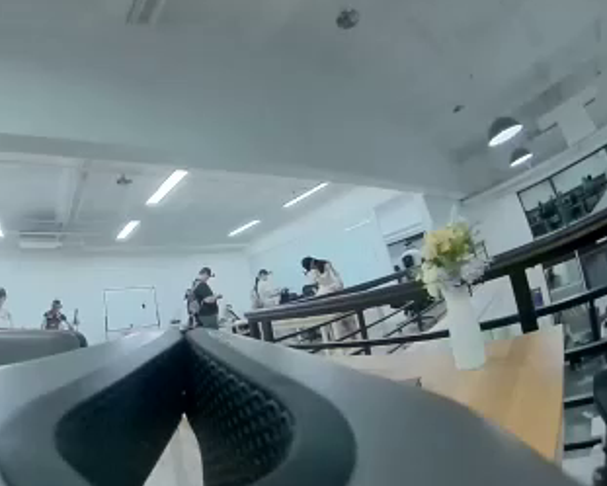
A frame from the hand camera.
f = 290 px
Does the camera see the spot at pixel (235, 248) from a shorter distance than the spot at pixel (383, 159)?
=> no
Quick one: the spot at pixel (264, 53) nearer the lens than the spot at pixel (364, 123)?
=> yes
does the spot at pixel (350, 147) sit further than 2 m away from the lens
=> yes
